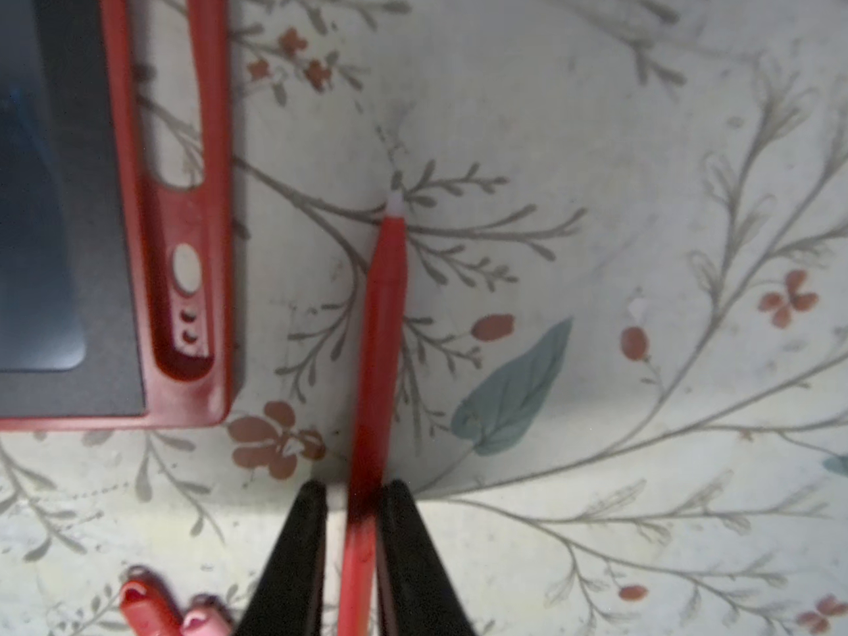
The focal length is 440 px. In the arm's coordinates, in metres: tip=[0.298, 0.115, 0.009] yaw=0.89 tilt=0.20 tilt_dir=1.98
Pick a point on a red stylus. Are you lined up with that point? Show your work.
Red stylus: at (388, 271)
Where the gripper would land: (361, 506)
Error right in the picture ≈ 0.005 m
Error up in the picture ≈ 0.050 m
Picture right, in the arm's axes = (cos(yaw), sin(yaw)) = (cos(0.89), sin(0.89)) = (0.629, 0.777)
Picture up, in the arm's axes = (-sin(yaw), cos(yaw)) = (-0.777, 0.629)
Move = error right * picture right + error up * picture up = 0.005 * (0.629, 0.777) + 0.050 * (-0.777, 0.629) = (-0.036, 0.035) m
Goal = tip + move = (0.298, 0.115) + (-0.036, 0.035) = (0.262, 0.150) m
Length of the move = sqrt((-0.036)^2 + 0.035^2) = 0.050 m
Lined up (within 0.02 m)? 0.050 >= 0.02, so no
